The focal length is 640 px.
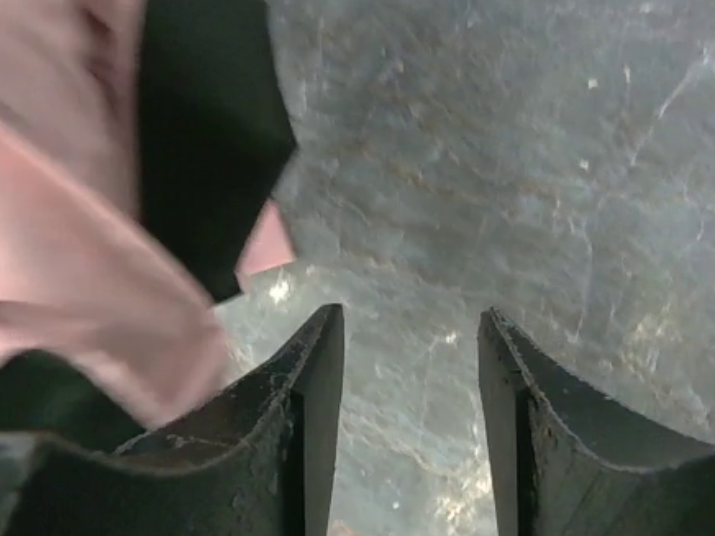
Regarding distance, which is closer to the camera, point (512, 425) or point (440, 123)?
point (512, 425)

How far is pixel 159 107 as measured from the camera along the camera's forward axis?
96 millimetres

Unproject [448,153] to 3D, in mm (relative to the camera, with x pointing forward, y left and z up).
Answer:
(215, -31, 39)

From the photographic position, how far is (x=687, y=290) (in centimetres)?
19.3

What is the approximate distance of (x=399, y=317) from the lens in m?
0.228

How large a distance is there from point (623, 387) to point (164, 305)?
16.3 centimetres

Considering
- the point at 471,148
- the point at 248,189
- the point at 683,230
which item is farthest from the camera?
the point at 471,148

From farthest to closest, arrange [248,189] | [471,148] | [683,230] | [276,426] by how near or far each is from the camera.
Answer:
[471,148] → [683,230] → [248,189] → [276,426]

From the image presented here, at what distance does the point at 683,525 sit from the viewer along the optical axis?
0.138 ft

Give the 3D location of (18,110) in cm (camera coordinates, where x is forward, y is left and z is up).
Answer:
(7.7, 3.9, 1.8)

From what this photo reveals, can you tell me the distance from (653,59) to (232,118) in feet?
0.482

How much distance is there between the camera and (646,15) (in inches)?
7.41

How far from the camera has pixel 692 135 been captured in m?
0.188

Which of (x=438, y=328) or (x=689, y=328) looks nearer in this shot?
(x=689, y=328)

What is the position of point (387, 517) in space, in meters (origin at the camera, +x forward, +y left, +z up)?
(0.239, -0.012, -0.092)

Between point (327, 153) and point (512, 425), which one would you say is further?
point (327, 153)

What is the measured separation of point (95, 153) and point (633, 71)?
0.165 metres

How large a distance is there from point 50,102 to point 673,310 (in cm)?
18.2

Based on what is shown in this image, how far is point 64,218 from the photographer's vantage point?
7.8cm

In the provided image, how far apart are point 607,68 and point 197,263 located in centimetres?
14.7

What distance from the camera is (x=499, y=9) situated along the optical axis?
0.668ft

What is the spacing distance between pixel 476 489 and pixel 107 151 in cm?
18.1

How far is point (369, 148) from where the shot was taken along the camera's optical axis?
0.737 ft
